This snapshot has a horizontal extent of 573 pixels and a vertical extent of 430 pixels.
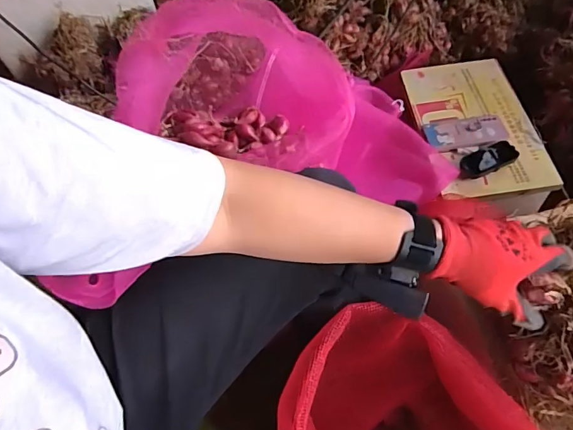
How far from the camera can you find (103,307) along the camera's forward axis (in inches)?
16.70

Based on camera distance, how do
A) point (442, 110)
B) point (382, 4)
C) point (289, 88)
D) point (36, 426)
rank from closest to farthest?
point (36, 426)
point (289, 88)
point (442, 110)
point (382, 4)

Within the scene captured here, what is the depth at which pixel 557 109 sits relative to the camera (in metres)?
0.922

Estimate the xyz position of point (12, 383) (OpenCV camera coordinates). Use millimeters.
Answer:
(-150, 94, 236)

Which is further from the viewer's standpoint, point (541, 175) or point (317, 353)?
point (541, 175)

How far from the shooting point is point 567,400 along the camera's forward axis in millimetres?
417

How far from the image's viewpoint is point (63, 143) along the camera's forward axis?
234 mm

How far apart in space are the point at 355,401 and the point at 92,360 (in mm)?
406

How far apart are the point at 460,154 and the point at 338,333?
52.8 cm

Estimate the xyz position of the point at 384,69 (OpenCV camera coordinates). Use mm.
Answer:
(268, -385, 1140)

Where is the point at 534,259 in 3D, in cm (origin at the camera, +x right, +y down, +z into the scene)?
(23.4, 4.2, 37.7)

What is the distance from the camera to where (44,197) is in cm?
22.9

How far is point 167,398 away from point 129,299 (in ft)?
0.357

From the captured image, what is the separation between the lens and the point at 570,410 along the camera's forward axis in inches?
16.57

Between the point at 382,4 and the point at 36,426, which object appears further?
the point at 382,4

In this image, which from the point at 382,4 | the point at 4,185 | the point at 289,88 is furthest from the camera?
the point at 382,4

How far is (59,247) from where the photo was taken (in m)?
0.259

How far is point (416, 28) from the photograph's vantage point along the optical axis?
111.1 centimetres

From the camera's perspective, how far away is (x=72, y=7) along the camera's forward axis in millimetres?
1304

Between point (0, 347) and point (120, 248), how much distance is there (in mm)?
84

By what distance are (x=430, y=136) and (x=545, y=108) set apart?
0.307m

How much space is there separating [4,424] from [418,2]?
1.180m

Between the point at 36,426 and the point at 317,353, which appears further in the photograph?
the point at 317,353
